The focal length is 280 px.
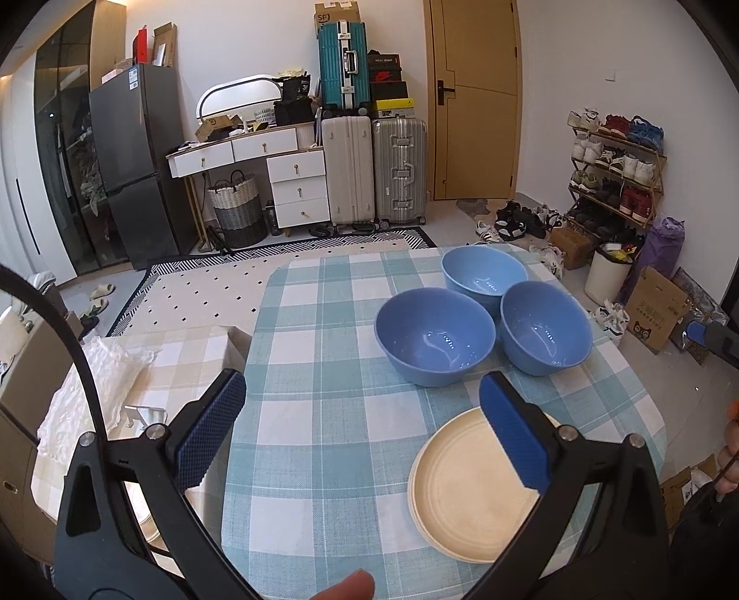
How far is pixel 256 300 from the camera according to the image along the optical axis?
1.62 metres

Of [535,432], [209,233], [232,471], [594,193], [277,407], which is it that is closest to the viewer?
[535,432]

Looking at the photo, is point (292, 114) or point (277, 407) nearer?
point (277, 407)

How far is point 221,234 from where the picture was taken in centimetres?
236.0

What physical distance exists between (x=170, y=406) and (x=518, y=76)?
368.8 cm

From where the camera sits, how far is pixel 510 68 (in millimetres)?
1993

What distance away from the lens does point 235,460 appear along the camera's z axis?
362 mm

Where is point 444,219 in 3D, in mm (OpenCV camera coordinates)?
(749, -625, 2476)

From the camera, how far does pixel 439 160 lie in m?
2.61

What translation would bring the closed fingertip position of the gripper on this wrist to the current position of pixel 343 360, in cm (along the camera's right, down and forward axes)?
(-3.7, 10.7, 41.2)

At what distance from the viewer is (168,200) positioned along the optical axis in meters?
1.80

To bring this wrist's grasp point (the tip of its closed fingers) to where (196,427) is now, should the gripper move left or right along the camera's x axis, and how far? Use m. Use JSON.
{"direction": "left", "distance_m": 0.053}

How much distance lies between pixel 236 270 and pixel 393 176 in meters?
1.39

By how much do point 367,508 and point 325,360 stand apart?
0.30 meters

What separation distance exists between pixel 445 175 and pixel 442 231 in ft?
2.90

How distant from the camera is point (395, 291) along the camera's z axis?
0.72m

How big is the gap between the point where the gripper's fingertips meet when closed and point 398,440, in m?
0.34

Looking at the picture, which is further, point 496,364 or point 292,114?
point 292,114

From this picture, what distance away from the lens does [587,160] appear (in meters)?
1.45

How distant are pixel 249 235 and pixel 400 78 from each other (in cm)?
178.6

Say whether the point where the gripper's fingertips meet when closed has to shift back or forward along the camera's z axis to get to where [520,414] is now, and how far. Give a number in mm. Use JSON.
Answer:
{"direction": "back", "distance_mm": 54}

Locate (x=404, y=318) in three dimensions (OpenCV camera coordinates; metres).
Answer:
(0.080, 0.059, 0.532)

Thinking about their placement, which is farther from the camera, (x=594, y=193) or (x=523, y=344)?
(x=594, y=193)

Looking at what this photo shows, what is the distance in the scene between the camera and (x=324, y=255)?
2028 millimetres

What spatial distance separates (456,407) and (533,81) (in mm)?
3228

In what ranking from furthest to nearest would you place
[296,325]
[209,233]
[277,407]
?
[209,233], [296,325], [277,407]

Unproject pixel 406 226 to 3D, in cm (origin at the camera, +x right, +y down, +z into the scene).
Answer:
(38.0, -52.9, 237.6)
